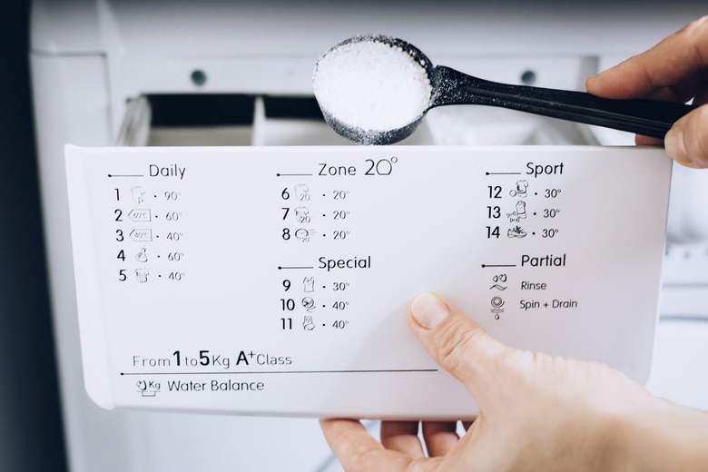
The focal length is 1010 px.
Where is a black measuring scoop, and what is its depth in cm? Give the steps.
Location: (512, 100)
Edge pixels: (316, 73), (689, 111)
Apparent size = sqrt((689 - 316)**2 + (111 - 73)**2) = 375 px
Actual size ~ 14.3 cm
Depth = focal length * actual size / apparent size = 1010 * 14.3 / 375 = 38.5 cm
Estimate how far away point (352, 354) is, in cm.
39.3
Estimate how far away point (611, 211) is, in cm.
37.8
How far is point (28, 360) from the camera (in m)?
0.506
